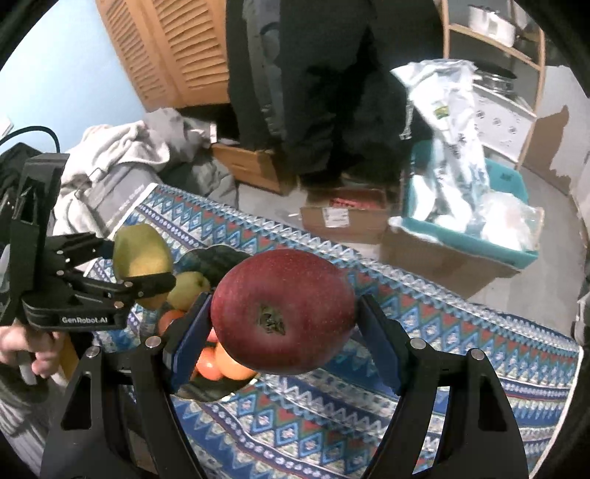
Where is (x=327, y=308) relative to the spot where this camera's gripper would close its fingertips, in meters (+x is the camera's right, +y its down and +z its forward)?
(0.016, -0.008, -0.041)

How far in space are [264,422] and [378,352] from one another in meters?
0.23

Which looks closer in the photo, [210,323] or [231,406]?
[210,323]

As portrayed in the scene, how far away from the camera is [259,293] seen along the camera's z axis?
90 mm

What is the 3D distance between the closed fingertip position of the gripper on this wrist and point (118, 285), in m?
0.12

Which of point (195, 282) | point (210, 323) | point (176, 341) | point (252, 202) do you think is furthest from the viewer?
point (252, 202)

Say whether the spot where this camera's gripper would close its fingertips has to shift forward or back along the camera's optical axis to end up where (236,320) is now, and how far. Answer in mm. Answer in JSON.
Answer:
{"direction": "back", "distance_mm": 41}

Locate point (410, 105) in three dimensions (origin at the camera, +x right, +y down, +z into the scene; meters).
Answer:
(0.216, -0.229, 0.299)

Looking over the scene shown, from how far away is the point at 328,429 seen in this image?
0.21 m

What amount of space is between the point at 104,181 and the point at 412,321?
724 millimetres

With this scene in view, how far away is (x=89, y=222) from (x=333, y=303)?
62.6cm

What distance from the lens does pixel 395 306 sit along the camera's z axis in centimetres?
27.4

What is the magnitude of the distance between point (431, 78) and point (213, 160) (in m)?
0.87

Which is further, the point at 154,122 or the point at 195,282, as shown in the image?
the point at 154,122

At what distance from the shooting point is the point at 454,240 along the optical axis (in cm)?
34.6

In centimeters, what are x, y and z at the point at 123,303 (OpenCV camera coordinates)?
(-11.0, 4.4, 12.2)

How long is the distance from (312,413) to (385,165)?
537mm

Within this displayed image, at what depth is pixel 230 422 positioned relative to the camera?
0.757 feet

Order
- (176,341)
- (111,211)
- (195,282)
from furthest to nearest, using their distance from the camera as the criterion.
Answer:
(111,211) → (195,282) → (176,341)

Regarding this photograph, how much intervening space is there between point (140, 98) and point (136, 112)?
8.1cm

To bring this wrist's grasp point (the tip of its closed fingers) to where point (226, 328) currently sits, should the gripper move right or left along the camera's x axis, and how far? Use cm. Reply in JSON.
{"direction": "left", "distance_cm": 2.6}

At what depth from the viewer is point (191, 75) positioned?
1.944ft

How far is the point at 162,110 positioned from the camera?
0.70 m

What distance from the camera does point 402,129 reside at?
0.39m

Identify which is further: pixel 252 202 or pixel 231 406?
pixel 252 202

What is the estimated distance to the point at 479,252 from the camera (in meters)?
0.33

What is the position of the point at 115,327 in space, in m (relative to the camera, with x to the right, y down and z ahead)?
(-0.112, 0.059, 0.111)
